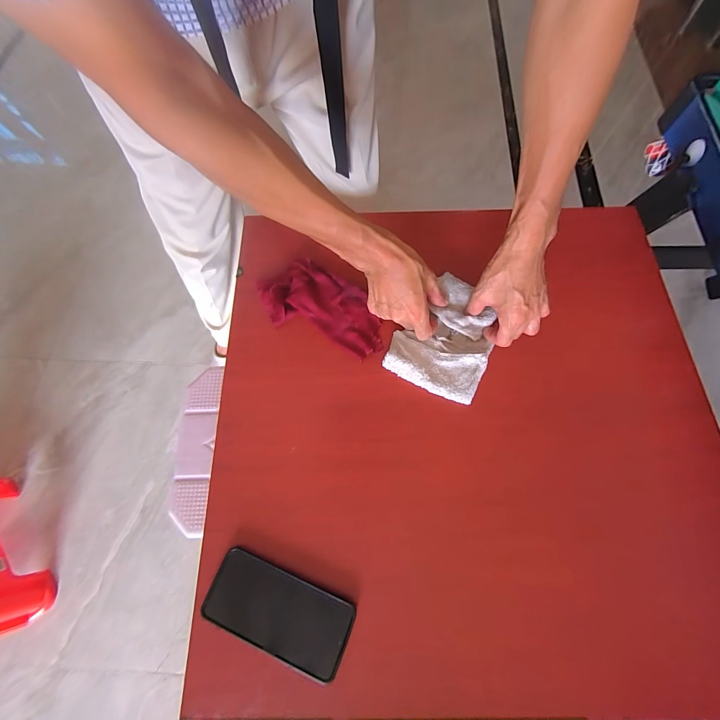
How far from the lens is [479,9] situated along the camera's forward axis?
1726mm

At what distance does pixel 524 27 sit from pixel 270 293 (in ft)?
7.764

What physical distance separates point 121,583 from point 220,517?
2.387ft

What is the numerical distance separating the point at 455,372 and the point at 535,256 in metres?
0.179

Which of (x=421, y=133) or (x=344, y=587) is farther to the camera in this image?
(x=421, y=133)

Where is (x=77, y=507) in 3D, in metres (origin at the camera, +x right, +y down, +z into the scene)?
(-0.780, 0.407, 0.947)

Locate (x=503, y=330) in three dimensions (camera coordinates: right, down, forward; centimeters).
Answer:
(19.2, -3.9, 45.9)

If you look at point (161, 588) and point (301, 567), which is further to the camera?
point (161, 588)

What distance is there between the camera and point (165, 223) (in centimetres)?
66.7

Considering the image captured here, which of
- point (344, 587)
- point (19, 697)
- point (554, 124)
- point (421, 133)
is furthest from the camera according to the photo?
point (421, 133)

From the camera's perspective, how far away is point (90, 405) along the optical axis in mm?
1057

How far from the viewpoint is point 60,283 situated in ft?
3.972

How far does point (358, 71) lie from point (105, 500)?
1178 mm

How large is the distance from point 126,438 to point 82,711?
2.046 feet

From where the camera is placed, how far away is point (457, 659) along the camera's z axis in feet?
1.403

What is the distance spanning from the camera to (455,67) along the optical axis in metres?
1.640

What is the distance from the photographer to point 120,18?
21.0cm

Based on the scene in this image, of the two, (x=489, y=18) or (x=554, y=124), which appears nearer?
(x=554, y=124)

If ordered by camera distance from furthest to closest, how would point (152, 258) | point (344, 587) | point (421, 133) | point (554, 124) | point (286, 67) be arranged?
point (421, 133) → point (152, 258) → point (286, 67) → point (344, 587) → point (554, 124)

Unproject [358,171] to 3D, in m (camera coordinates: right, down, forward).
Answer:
(-0.002, -0.345, 0.627)

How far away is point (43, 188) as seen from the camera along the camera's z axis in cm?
131.4

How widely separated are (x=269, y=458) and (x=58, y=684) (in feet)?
2.992

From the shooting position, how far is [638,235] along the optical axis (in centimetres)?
59.0
